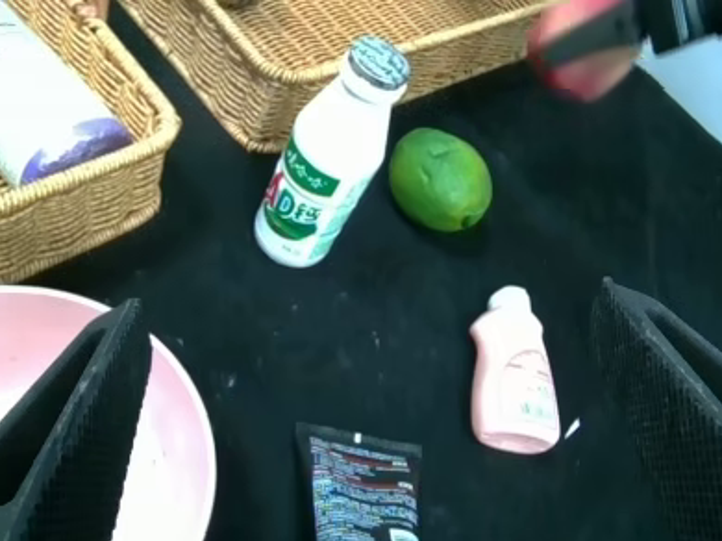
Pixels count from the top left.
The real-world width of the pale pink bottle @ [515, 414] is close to 46 millimeters.
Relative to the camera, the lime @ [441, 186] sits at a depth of 403 millimeters.
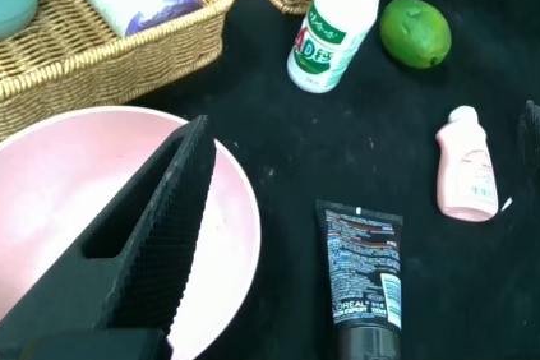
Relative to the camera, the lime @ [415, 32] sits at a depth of 402 millimeters.
